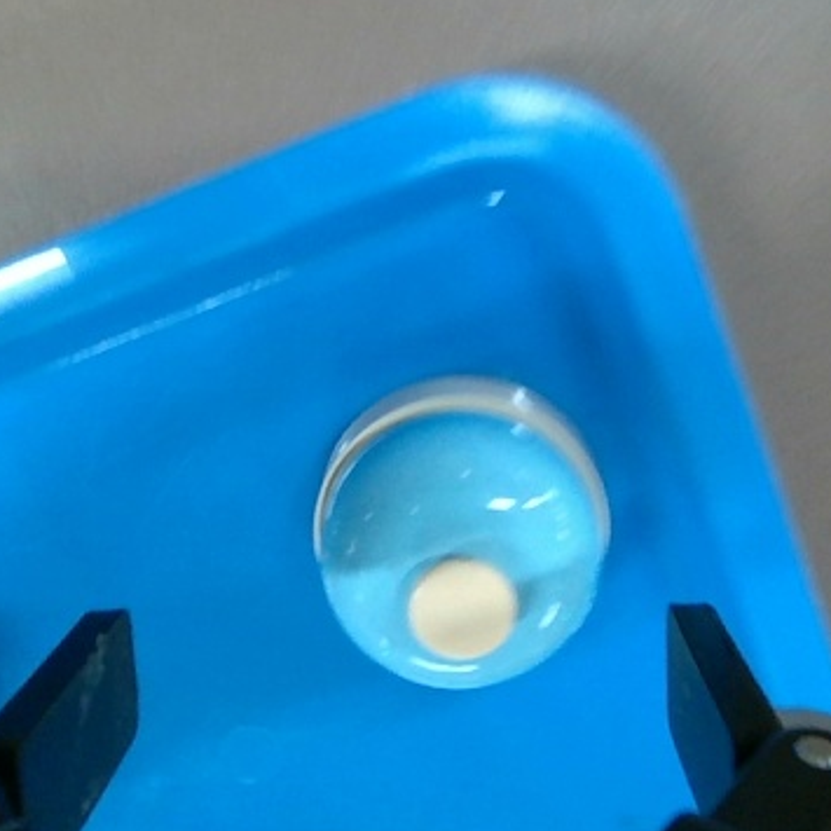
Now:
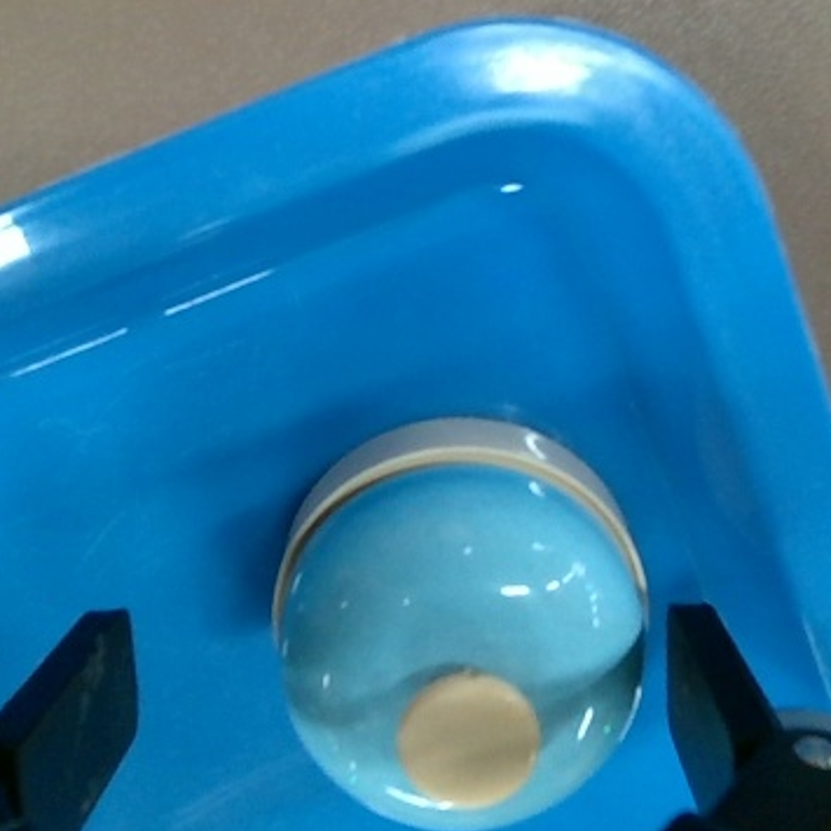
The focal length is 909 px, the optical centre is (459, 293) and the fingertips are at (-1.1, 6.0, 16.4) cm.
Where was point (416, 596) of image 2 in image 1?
[423, 507]
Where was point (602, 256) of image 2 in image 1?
[567, 252]
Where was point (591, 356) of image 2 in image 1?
[560, 329]
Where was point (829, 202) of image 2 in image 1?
[744, 213]
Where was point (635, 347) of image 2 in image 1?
[593, 323]
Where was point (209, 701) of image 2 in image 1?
[263, 598]
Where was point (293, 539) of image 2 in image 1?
[330, 469]
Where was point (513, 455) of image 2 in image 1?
[501, 405]
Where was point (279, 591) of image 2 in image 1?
[320, 508]
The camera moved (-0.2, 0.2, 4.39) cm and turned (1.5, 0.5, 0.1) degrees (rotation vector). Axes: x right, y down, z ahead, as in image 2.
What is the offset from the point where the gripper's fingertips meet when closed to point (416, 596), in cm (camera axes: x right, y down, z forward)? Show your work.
Same point in image 1: (423, 507)
Lens distortion: small
With the camera's turn undone = (423, 507) rotated by (-1.5, -0.5, -0.1) degrees = (415, 532)
Disparity in y = 532 - 596 = -64 px
Pixels from centre = 532 - 293 = 239 px
Depth = (focal length * move down - pixels from centre * move ahead) / disparity = (909 * 0.2 - 239 * 4.39) / (-64) = (181.8 - 1049.21) / (-64) = -867.41 / (-64) = 13.6 cm
Right of the camera = (x - centre x) * depth / focal length = (416 - 459) * 13.6 / 909 = -0.6 cm
Down from the camera = (y - centre y) * depth / focal length = (596 - 293) * 13.6 / 909 = 4.5 cm
Offset = (right, down, depth) - fingertips = (-0.6, 4.5, 13.6) - (-1.1, 6.0, 16.4) = (0.5, -1.5, -2.8) cm
Is that point where the fingertips would close? maybe
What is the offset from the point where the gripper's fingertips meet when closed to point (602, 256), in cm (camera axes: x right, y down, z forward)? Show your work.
Same point in image 1: (567, 252)
Lens distortion: small
With the camera's turn undone = (567, 252) rotated by (-1.5, -0.5, -0.1) degrees = (559, 276)
Disparity in x = 559 - 602 = -43 px
Pixels from centre = 559 - 459 = 100 px
Depth = (focal length * move right - pixels from centre * move ahead) / disparity = (909 * (-0.2) - 100 * 4.39) / (-43) = (-181.8 - 439) / (-43) = -620.8 / (-43) = 14.4 cm
Right of the camera = (x - centre x) * depth / focal length = (602 - 459) * 14.4 / 909 = 2.3 cm
Down from the camera = (y - centre y) * depth / focal length = (256 - 293) * 14.4 / 909 = -0.6 cm
Offset = (right, down, depth) - fingertips = (2.3, -0.6, 14.4) - (-1.1, 6.0, 16.4) = (3.4, -6.6, -2.0) cm
Is that point where the fingertips would close? no
